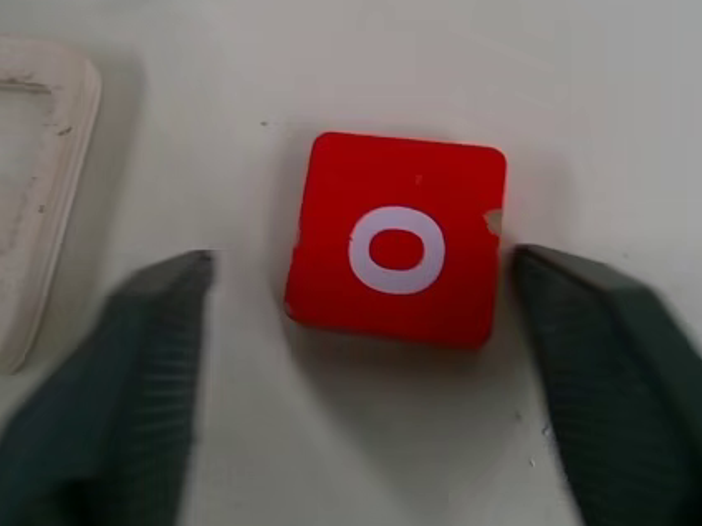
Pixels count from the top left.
**Would point (126, 353) be more than 100 mm from the camera in this shot?
A: Yes
B: No**
B

**Would point (131, 73) be more than 300 mm from the camera in this shot?
A: No
B: Yes**
A

**Would point (32, 171) be more than 220 mm from the camera in this shot?
A: Yes
B: No**
B

**Would point (484, 191) be more than 86 mm from the camera in this shot?
A: Yes
B: No**
A

**Would point (244, 265) be more than 70 mm from the camera in this shot?
A: No
B: Yes**
B

